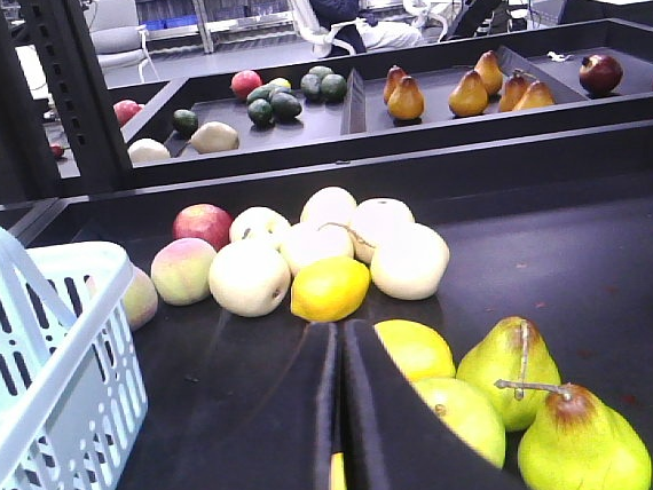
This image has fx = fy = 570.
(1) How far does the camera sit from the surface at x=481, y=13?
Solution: 2.338m
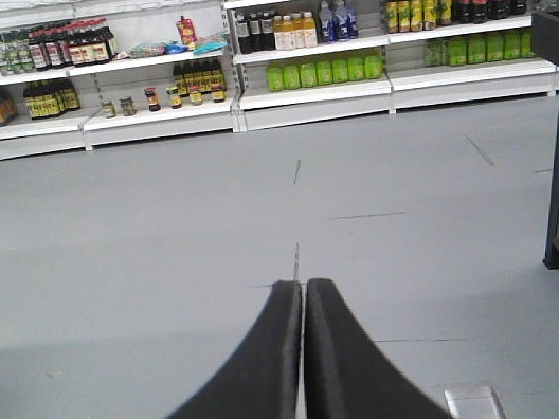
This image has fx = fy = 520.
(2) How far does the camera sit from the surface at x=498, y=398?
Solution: 1.212m
